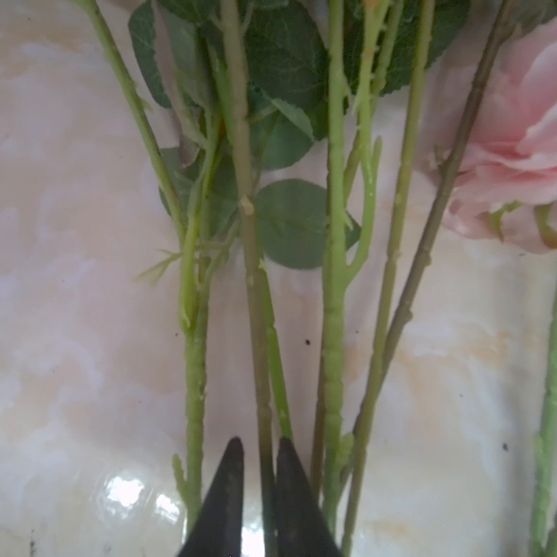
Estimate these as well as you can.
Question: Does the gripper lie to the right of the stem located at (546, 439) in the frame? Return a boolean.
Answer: False

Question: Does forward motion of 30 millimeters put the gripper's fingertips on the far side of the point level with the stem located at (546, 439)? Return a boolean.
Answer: True

